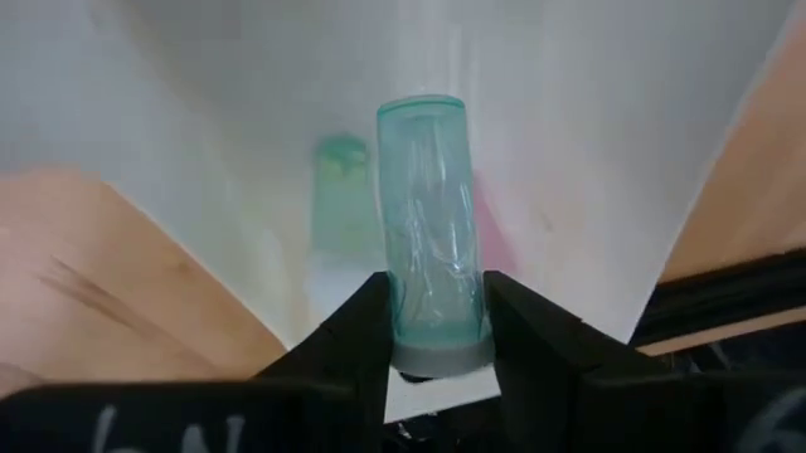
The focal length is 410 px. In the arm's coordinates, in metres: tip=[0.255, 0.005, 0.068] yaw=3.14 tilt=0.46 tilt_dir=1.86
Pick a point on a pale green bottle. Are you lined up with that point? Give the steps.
Pale green bottle: pixel (340, 189)
Spot straight below the gripper: (401, 129)
Gap right in the image ≈ -0.027 m
Gap up in the image ≈ -0.027 m
Image right, in the arm's axes = (cos(yaw), sin(yaw)) = (cos(3.14), sin(3.14)) = (-1.000, 0.002)
Image up, in the arm's axes = (-sin(yaw), cos(yaw)) = (-0.002, -1.000)
Move = gap right × image right + gap up × image up = -0.027 × (-1.000, 0.002) + (-0.027) × (-0.002, -1.000) = (0.027, 0.027) m
Target = tip + move = (0.255, 0.005) + (0.027, 0.027) = (0.282, 0.032) m
Distance to move = √(0.027² + 0.027²) = 0.038 m
Lined up (within 0.02 m)? 0.038 ≥ 0.02, so no
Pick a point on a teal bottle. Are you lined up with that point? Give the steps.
Teal bottle: pixel (432, 227)
Spot straight below the gripper: (401, 129)
Gap right in the image ≈ -0.002 m
Gap up in the image ≈ 0.019 m, ignoring height (the point only appears below the landing spot because of the viewpoint)
Image right, in the arm's axes = (cos(yaw), sin(yaw)) = (cos(3.14), sin(3.14)) = (-1.000, 0.002)
Image up, in the arm's axes = (-sin(yaw), cos(yaw)) = (-0.002, -1.000)
Move = gap right × image right + gap up × image up = -0.002 × (-1.000, 0.002) + 0.019 × (-0.002, -1.000) = (0.002, -0.019) m
Target = tip + move = (0.255, 0.005) + (0.002, -0.019) = (0.257, -0.014) m
Distance to move = √(0.002² + (-0.019)²) = 0.019 m
Lined up (within 0.02 m)? 0.019 < 0.02, so yes
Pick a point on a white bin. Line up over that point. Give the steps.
White bin: pixel (605, 140)
Spot straight below the gripper: (401, 129)
Gap right in the image ≈ 0.095 m
Gap up in the image ≈ -0.016 m
Image right, in the arm's axes = (cos(yaw), sin(yaw)) = (cos(3.14), sin(3.14)) = (-1.000, 0.002)
Image up, in the arm's axes = (-sin(yaw), cos(yaw)) = (-0.002, -1.000)
Move = gap right × image right + gap up × image up = 0.095 × (-1.000, 0.002) + (-0.016) × (-0.002, -1.000) = (-0.095, 0.016) m
Target = tip + move = (0.255, 0.005) + (-0.095, 0.016) = (0.160, 0.021) m
Distance to move = √((-0.095)² + 0.016²) = 0.096 m
Lined up before moving (within 0.02 m)? 0.096 ≥ 0.02, so no
